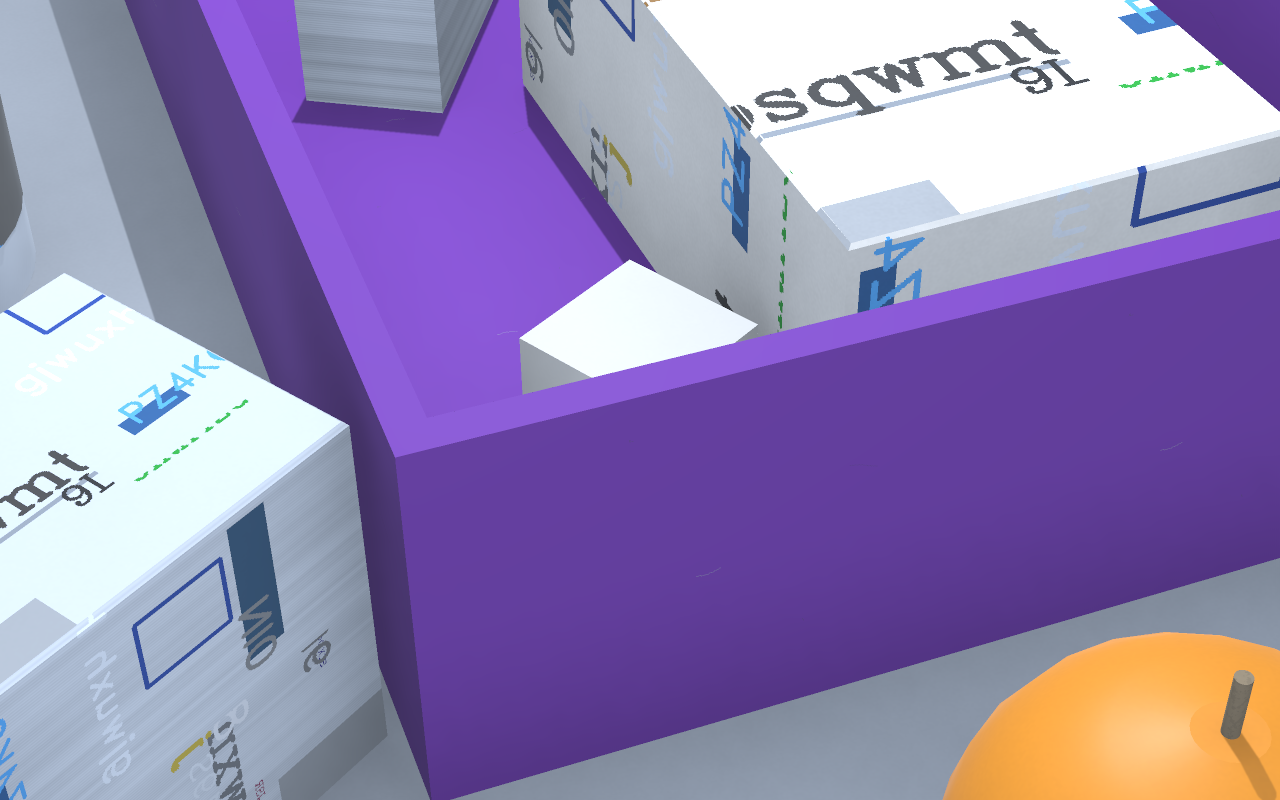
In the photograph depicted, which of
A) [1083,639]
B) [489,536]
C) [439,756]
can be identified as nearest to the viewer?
[489,536]

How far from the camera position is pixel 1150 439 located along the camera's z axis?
0.361 metres

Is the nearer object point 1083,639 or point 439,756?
point 439,756

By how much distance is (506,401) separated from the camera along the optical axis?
31.4cm

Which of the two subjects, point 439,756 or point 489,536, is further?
point 439,756

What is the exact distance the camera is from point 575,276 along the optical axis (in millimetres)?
454

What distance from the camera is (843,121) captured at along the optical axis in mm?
386

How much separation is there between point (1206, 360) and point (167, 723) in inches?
6.74

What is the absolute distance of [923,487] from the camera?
348 mm

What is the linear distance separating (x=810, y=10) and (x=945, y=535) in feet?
0.369

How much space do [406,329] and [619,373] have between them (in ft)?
0.430

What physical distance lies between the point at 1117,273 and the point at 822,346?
4.9cm

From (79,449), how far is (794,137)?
13.7 centimetres

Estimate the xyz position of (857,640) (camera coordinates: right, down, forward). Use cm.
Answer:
(3.6, 4.0, 36.6)

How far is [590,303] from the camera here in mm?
399

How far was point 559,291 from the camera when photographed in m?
0.450

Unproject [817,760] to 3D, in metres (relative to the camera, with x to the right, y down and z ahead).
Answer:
(0.029, 0.059, 0.360)

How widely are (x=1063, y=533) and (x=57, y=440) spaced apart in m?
0.163

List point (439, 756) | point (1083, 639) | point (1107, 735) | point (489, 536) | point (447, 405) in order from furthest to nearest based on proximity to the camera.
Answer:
point (447, 405) > point (1083, 639) > point (439, 756) > point (489, 536) > point (1107, 735)

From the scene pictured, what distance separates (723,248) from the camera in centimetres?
41.3

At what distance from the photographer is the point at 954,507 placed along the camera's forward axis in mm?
354

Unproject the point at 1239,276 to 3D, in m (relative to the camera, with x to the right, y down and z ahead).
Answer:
(0.093, -0.019, 0.344)

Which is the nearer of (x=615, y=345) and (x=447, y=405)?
(x=615, y=345)
